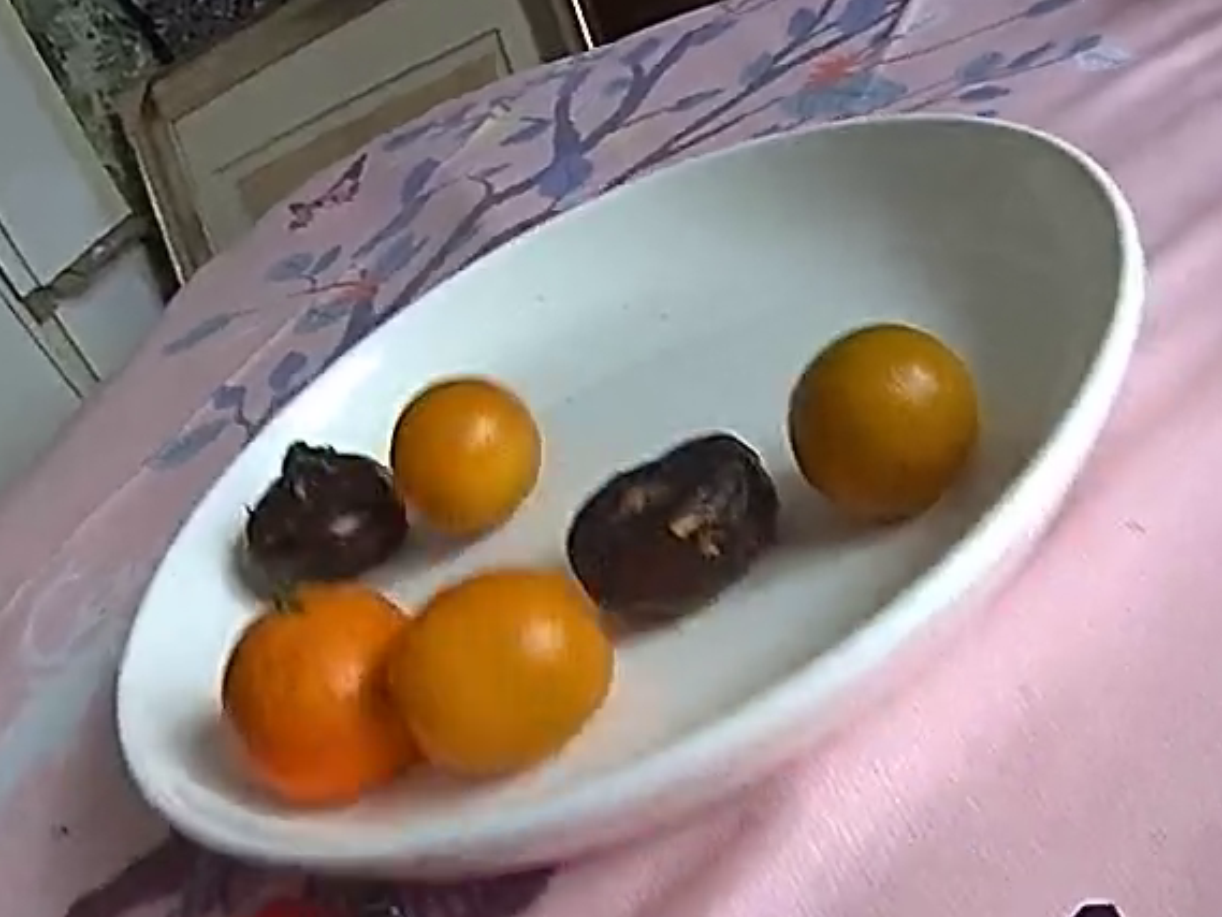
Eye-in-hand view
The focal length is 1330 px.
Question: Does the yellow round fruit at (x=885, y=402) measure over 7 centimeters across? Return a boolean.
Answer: false

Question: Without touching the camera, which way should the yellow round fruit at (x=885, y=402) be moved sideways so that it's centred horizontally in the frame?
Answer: left

